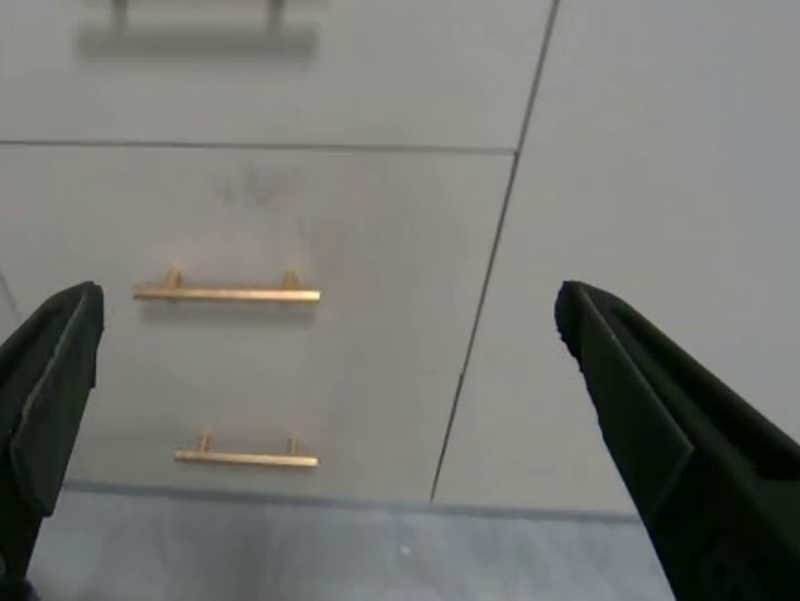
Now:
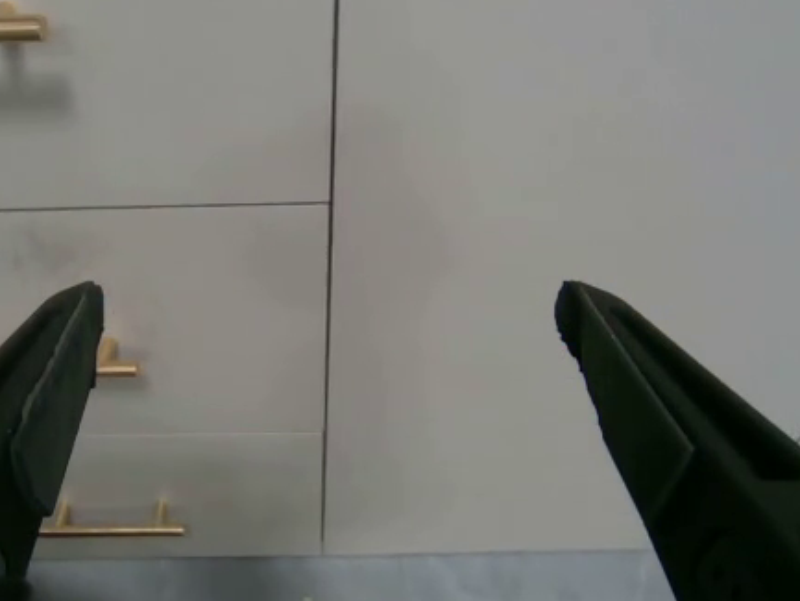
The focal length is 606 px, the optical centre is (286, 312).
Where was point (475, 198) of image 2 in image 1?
[647, 151]
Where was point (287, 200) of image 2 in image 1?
[479, 146]
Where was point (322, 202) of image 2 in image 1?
[510, 151]
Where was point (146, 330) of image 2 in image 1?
[324, 265]
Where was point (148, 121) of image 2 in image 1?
[377, 69]
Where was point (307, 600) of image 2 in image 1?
[405, 550]
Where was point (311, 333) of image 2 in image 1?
[470, 276]
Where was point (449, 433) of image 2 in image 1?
[573, 385]
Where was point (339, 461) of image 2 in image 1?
[464, 407]
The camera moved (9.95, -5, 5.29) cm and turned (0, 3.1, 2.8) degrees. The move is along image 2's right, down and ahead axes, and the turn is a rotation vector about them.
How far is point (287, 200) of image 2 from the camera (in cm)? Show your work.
Match in image 1: (479, 146)
Lens distortion: small
With the camera's turn undone = (479, 146) rotated by (0, -3.1, -2.8) degrees = (435, 140)
Parallax in x = 435 - 287 = 148 px
Pixels from centre = 435 - 286 = 149 px
Depth = (focal length · move right - pixels from centre · move ahead) / parallax = (606 · 9.95 - 149 · 5.29) / 148 = (6029.7 - 788.21) / 148 = 5241.49 / 148 = 35.4 cm
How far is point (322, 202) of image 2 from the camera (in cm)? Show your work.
Match in image 1: (510, 151)
Lens distortion: small
With the camera's turn undone = (510, 151) rotated by (0, -3.1, -2.8) degrees = (466, 144)
Parallax in x = 466 - 322 = 144 px
Pixels from centre = 466 - 286 = 180 px
Depth = (focal length · move right - pixels from centre · move ahead) / parallax = (606 · 9.95 - 180 · 5.29) / 144 = (6029.7 - 952.2) / 144 = 5077.5 / 144 = 35.3 cm
